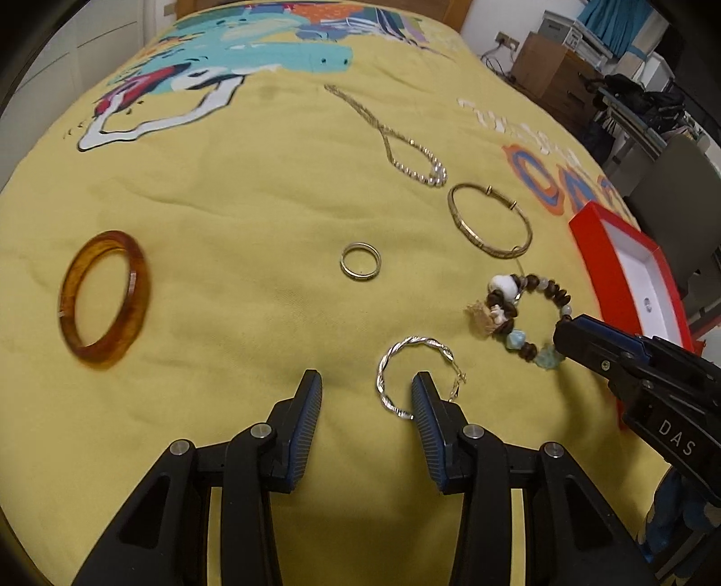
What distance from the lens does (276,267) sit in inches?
5.03

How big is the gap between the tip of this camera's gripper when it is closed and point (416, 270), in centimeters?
6.1

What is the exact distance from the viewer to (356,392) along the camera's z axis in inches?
4.39

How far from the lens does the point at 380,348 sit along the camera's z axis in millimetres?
121

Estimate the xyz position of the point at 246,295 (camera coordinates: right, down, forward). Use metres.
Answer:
(-0.055, -0.005, 0.119)

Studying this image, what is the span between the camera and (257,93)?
20.5 cm

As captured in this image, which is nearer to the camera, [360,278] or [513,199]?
[360,278]

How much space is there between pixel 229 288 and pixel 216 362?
0.116 ft

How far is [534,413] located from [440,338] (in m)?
0.068

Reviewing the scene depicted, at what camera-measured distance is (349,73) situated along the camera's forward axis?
0.908 feet

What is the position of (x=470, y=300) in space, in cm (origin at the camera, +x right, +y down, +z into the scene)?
(5.5, -0.3, 14.0)

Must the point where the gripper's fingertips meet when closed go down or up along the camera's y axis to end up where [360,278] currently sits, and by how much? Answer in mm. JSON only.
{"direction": "up", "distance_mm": 48}

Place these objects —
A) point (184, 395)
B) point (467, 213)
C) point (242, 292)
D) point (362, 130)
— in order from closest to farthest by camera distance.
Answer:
point (184, 395), point (242, 292), point (467, 213), point (362, 130)

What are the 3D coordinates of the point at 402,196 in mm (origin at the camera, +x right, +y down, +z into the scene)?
(23, -70, 165)

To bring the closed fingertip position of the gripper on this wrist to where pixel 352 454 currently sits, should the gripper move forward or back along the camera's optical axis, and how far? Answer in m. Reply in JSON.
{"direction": "back", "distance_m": 0.030}

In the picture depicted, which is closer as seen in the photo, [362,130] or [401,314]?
[401,314]

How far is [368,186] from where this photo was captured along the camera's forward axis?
16.3cm

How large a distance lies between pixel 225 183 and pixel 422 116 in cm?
21.1

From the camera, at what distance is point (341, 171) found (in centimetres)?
16.4

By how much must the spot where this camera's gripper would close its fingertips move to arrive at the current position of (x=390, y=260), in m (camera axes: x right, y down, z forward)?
(0.013, -0.058, 0.011)

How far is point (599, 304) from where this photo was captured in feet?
0.560

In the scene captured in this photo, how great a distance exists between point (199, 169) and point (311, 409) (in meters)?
0.167

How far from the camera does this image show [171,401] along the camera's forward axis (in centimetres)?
9.3

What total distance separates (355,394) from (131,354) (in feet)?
0.360

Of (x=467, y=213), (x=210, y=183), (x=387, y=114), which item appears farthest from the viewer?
(x=387, y=114)

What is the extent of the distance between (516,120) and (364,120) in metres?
0.329

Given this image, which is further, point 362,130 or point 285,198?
point 362,130
